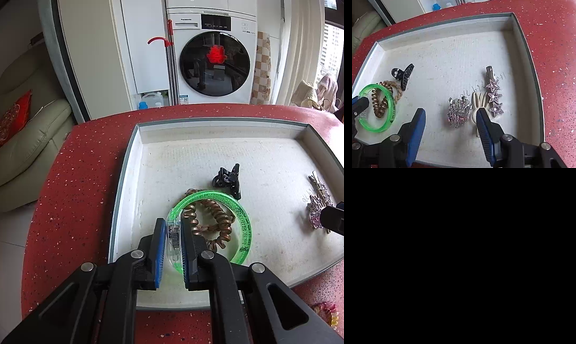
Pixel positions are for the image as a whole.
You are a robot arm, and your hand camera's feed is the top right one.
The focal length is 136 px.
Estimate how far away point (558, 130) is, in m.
0.108
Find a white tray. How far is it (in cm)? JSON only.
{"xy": [445, 24], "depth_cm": 22.2}
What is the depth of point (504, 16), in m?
0.188
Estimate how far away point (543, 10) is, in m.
0.213
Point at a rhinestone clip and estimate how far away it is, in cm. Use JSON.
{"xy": [458, 115], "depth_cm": 14.8}
